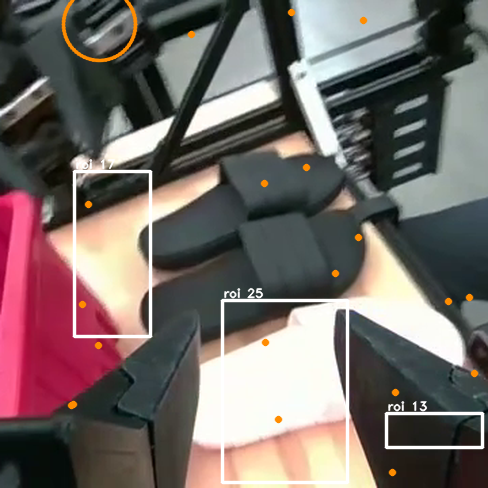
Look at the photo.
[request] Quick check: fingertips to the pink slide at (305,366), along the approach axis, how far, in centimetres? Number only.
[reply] 23.3
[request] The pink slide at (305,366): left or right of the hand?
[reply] right
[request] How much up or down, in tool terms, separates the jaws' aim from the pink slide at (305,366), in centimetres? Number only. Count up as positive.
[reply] -17.5
